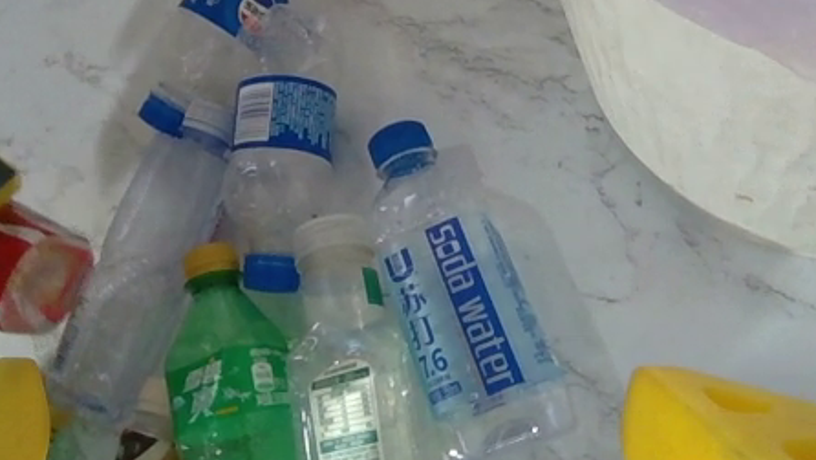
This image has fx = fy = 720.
the green bottle at column 227, row 356 forward offset from the fingertips along the gripper's axis (centimetres) = 19.2
the green bottle at column 227, row 356 sideways distance from gripper (centimetres; use signs: + is right) = -5.1
L/R of the blue-labelled bottle at column 491, row 374 w.r.t. gripper = right
